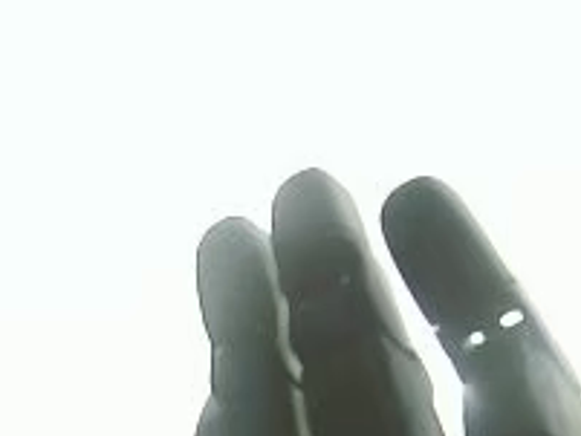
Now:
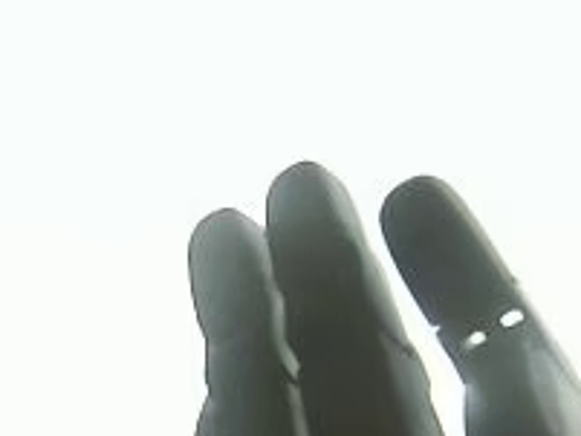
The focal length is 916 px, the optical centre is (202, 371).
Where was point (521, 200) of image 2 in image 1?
[522, 17]
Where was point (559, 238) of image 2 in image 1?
[563, 57]
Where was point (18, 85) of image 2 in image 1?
out of view
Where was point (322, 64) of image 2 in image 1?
out of view
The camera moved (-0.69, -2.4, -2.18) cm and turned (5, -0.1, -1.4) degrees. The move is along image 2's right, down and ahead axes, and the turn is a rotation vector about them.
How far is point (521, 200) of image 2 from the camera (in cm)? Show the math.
In image 1: (522, 17)
Lens distortion: too large to triangulate
Depth ≈ 30.7 cm
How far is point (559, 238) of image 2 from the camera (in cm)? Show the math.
In image 1: (563, 57)
Lens distortion: too large to triangulate
Depth ≈ 30.2 cm
